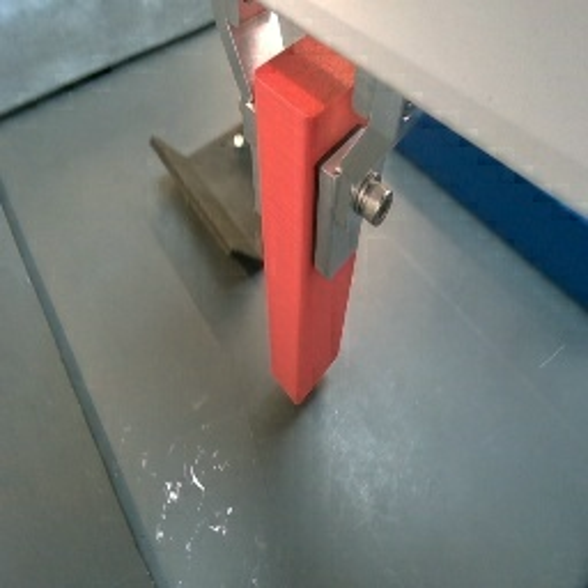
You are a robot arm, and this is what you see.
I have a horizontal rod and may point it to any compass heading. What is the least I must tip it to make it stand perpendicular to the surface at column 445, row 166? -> approximately 2 degrees
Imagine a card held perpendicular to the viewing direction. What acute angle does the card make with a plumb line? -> approximately 56 degrees
